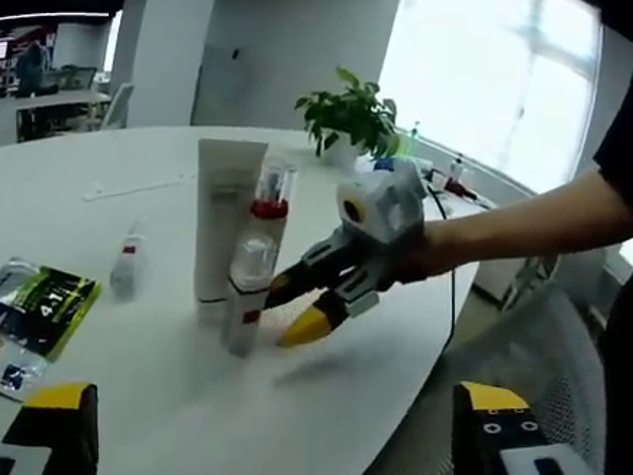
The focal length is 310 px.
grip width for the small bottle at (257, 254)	32 mm
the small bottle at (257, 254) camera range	235 mm
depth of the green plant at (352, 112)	937 mm
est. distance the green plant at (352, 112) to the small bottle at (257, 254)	884 mm
